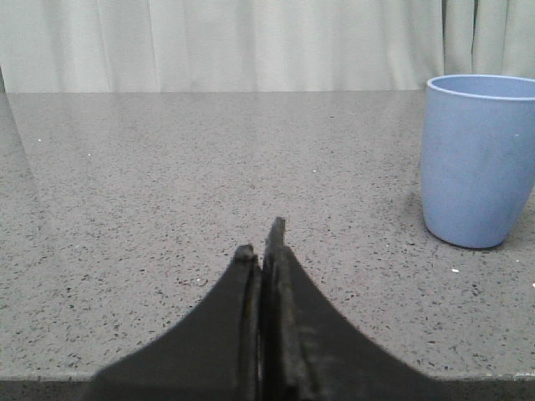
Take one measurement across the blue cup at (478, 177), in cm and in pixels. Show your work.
Actual size ~ 12.1 cm
Edges: (478, 74), (478, 247)
Apparent size = 247 - 74 = 173 px
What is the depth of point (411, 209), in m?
0.335
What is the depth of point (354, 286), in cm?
24.5
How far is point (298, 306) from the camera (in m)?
0.083
